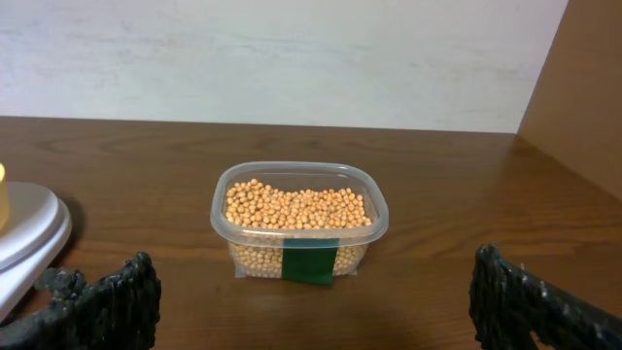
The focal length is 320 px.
Operator: How far apart, point to point, are the beans @ (295, 206) and the green label @ (311, 264)? A rough figure will do. Answer in a sentence.
Robot: Taking depth into account, the beans @ (295, 206) and the green label @ (311, 264) are 2in apart.
Operator: The spot at (394, 175) closer than the green label @ (311, 264)?
Robot: no
Operator: Guess how far the beans @ (295, 206) is from the lens. A rough figure will do. Tell me briefly.
Robot: In camera coordinates, the beans @ (295, 206) have a depth of 12in.
Operator: camera to the spot at (450, 184) distance pls
A rough figure will do. Answer in a sentence.
Robot: From where the picture was taken, the spot at (450, 184) is about 19in away.
Operator: I want to know how far the spot at (394, 175) is from the spot at (261, 332). A rough figure will do. Answer in a sentence.
Robot: As the crow flies, the spot at (394, 175) to the spot at (261, 332) is 12in.
Operator: Which is at less depth: the spot at (559, 64) or the spot at (611, 218)? Answer in a sentence.
Robot: For the spot at (559, 64) versus the spot at (611, 218), closer to the camera is the spot at (611, 218).
Operator: Work out whether the spot at (371, 166) or the spot at (144, 298) is the more distant one. Answer in a sentence.
Robot: From the camera's viewpoint, the farther of the spot at (371, 166) and the spot at (144, 298) is the spot at (371, 166).
